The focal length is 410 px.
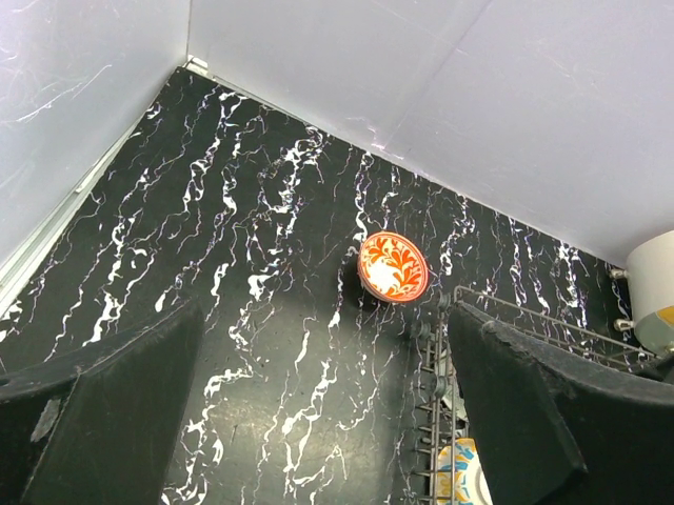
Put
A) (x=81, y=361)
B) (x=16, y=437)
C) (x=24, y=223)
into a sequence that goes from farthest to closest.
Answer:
(x=24, y=223) → (x=81, y=361) → (x=16, y=437)

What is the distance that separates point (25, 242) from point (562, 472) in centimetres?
60.2

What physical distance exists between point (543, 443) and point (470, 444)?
0.550 meters

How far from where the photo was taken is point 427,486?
0.546 meters

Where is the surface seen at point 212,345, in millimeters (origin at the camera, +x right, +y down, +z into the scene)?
(-150, 116, 529)

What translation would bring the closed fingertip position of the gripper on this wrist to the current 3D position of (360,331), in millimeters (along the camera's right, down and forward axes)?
(48, 95, 466)

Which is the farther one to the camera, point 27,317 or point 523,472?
point 27,317

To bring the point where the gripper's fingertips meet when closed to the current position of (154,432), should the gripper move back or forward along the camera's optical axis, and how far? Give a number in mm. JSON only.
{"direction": "back", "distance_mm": 40}

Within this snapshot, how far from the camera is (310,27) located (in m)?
0.651

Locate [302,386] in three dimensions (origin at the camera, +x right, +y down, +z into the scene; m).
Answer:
(-0.035, 0.174, 0.547)

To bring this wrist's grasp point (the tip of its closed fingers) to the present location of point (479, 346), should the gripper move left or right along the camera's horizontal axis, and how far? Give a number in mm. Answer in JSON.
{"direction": "right", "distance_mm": 44}

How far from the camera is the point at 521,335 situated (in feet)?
0.349

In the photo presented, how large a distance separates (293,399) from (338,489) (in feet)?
0.399

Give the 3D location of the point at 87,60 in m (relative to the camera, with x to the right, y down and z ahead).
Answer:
(-0.287, -0.231, 0.484)

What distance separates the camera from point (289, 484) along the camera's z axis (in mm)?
488

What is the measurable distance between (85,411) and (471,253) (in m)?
0.762

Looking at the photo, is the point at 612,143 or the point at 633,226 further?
the point at 633,226

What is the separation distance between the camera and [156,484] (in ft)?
0.362

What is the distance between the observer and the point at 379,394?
581mm

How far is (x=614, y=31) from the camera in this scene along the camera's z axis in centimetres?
56.4

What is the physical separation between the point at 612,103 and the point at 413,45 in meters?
0.326

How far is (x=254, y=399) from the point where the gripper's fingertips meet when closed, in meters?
0.413

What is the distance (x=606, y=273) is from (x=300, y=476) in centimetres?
78.7

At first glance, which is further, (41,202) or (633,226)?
(633,226)

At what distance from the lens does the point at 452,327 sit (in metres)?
0.143

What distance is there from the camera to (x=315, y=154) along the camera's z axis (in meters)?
0.743

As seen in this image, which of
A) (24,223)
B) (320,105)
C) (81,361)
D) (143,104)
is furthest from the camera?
(320,105)
